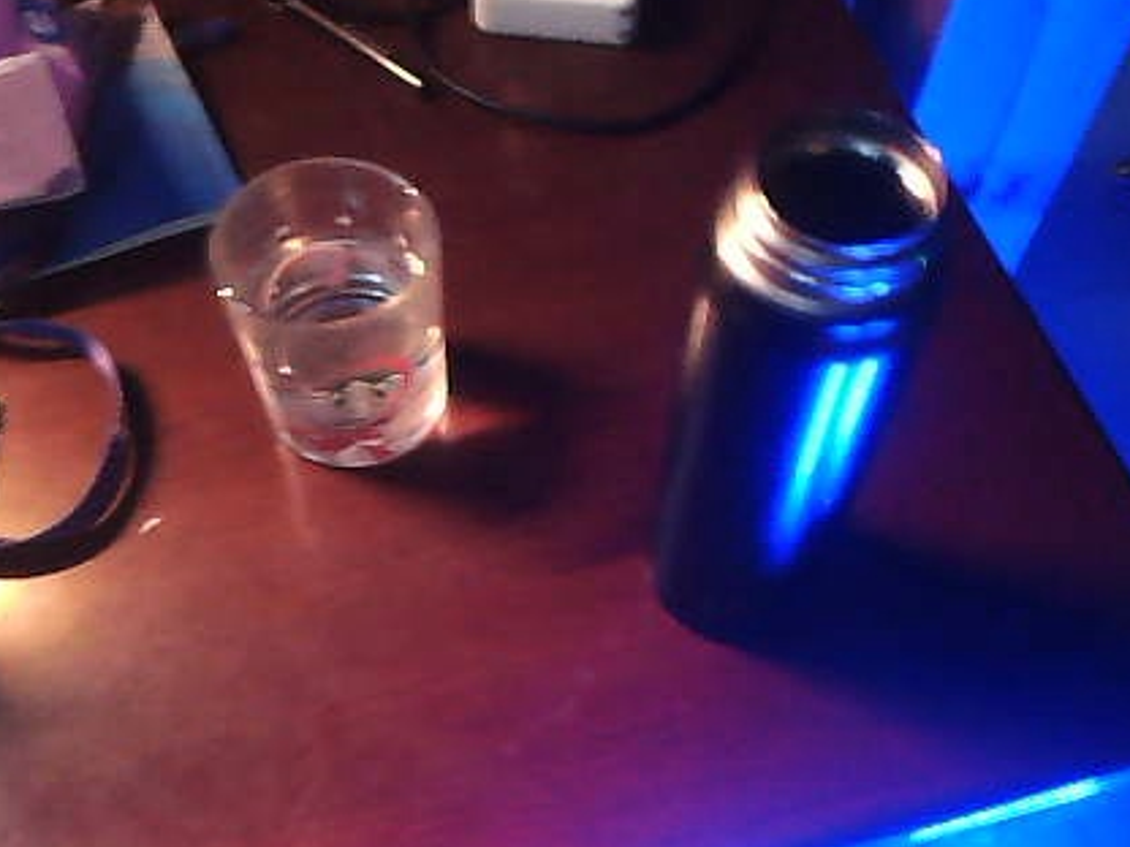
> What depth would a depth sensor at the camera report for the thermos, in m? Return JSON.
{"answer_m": 0.32}
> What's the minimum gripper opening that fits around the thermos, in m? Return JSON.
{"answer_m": 0.06}
